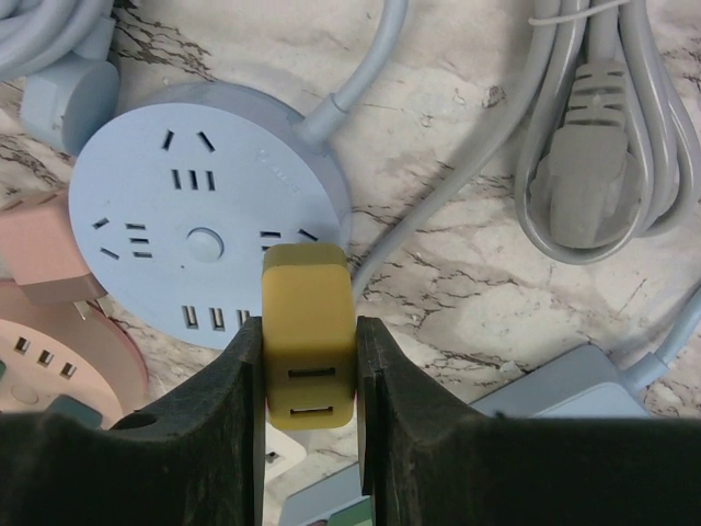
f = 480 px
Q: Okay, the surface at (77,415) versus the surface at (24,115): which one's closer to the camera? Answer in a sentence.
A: Of the surface at (77,415) and the surface at (24,115), nearest the camera position is the surface at (24,115).
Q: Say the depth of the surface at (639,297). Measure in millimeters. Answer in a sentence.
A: Relative to the camera, the surface at (639,297) sits at a depth of 211 millimeters.
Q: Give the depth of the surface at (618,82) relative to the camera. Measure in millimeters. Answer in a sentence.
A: The surface at (618,82) appears at a camera distance of 132 millimeters.
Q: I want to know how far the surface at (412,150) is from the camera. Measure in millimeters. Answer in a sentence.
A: The surface at (412,150) is at a depth of 184 millimeters.
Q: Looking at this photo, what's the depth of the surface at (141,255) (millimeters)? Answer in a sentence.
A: In this image, the depth of the surface at (141,255) is roughly 187 millimeters.
